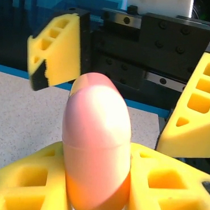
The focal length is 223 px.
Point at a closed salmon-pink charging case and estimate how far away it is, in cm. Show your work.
Location: (96, 133)
Edges: (63, 142), (130, 142)
Size in pixels = 130 - 63 = 67 px
Physical size ≈ 1.9 cm
Distance from the camera = focal length × physical size / size in pixels = 223 × 1.9 / 67 = 6.3 cm
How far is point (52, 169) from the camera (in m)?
0.07
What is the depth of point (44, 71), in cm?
15.3
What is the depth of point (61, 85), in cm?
76.6
